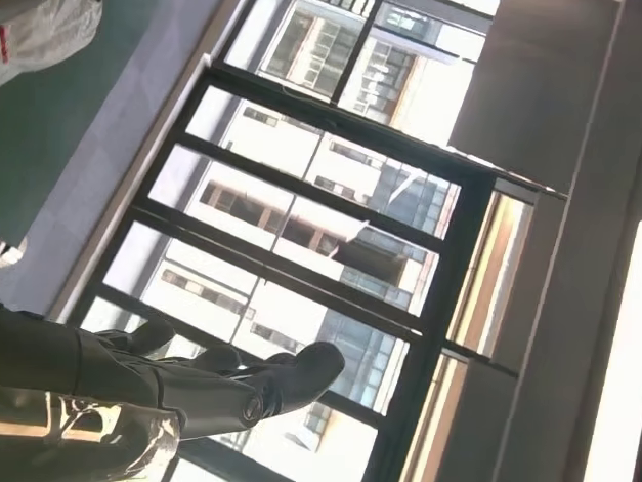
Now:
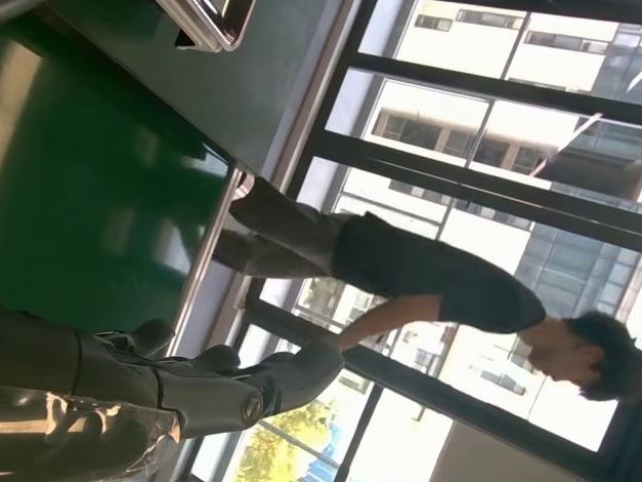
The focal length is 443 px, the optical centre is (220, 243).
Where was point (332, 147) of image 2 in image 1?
[153, 214]
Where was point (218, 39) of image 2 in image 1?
out of view
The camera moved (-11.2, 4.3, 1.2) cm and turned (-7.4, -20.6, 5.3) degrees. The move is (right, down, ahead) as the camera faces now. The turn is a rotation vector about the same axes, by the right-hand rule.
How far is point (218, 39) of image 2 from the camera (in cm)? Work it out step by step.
Same point in image 1: out of view, so can't triangulate
Depth by eye ≈ 36.9 cm
